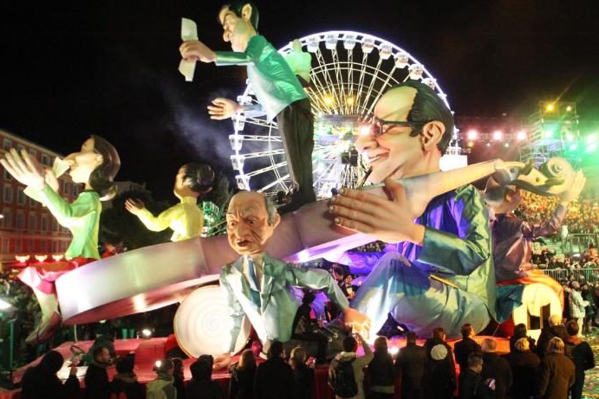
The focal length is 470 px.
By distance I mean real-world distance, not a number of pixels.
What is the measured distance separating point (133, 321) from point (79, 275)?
2.52 metres

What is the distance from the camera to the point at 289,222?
18.6ft

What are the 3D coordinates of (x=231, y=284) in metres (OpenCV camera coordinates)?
(-0.76, 0.96, 5.22)

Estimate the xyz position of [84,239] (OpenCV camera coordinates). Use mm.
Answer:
(-2920, 549, 6444)

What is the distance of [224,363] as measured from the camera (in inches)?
204

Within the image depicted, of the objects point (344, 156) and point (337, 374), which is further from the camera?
point (344, 156)

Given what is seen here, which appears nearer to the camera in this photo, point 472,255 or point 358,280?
point 472,255

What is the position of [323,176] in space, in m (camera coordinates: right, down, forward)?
(0.88, -0.80, 16.83)

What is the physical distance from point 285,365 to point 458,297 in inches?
108

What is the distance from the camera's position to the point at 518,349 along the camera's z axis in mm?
4877

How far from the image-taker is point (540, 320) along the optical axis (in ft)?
22.6

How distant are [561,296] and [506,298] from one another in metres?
1.40

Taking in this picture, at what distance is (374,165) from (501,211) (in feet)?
8.63

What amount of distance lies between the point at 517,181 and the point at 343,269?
475 centimetres

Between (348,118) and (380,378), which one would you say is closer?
(380,378)

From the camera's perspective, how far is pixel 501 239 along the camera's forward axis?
293 inches

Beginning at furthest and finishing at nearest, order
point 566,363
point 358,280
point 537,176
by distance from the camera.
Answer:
point 358,280 → point 537,176 → point 566,363

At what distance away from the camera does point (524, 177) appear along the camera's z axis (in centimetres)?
677

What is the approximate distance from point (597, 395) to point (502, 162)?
12.1ft

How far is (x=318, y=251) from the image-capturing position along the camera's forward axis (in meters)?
6.02

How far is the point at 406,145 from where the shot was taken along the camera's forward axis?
633cm

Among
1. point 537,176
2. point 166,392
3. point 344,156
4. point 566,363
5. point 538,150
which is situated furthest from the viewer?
point 538,150

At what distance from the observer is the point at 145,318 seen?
24.6ft
